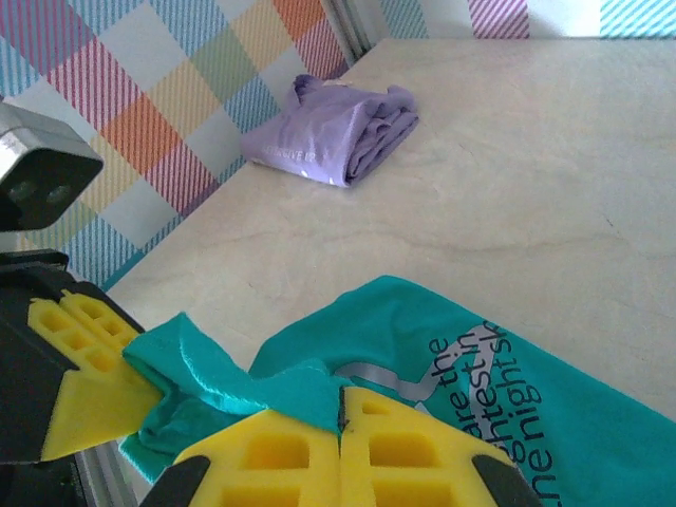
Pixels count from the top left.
### The spot at pixel x=454, y=352 and the spot at pixel x=479, y=248: how much farther off is the second one?
A) 9 cm
B) 28 cm
C) 16 cm
D) 50 cm
A) 9 cm

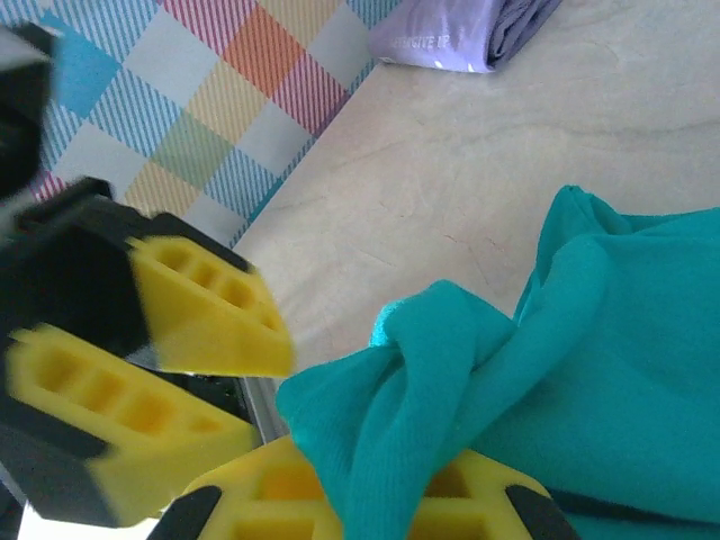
### The spot at pixel x=627, y=484 and the spot at pixel x=593, y=42: how much farther off is the second one?
A) 38 cm
B) 14 cm
C) 23 cm
C) 23 cm

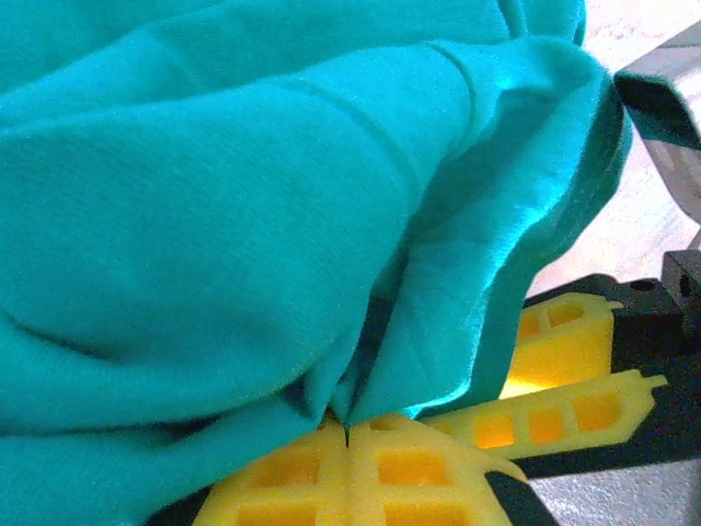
### The spot at pixel x=429, y=477 and the spot at pixel x=581, y=384: how much farther off is the second one? A rough figure will do.
3 cm

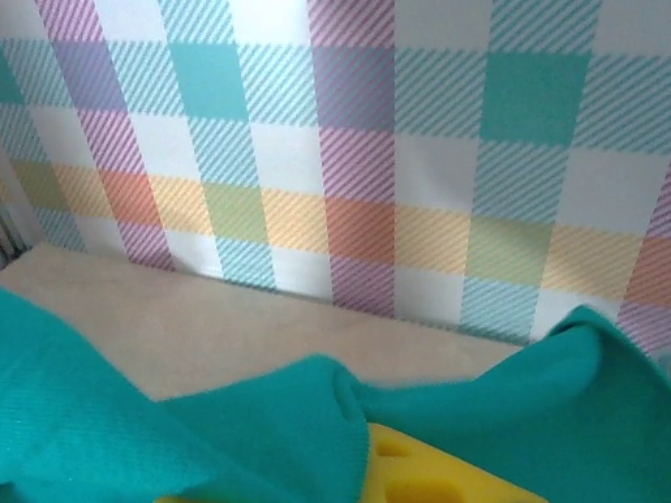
### The spot at pixel x=263, y=458 and the spot at pixel x=644, y=119: how much farther off is the second one?
A) 9 cm
B) 23 cm
C) 14 cm
D) 38 cm
D) 38 cm

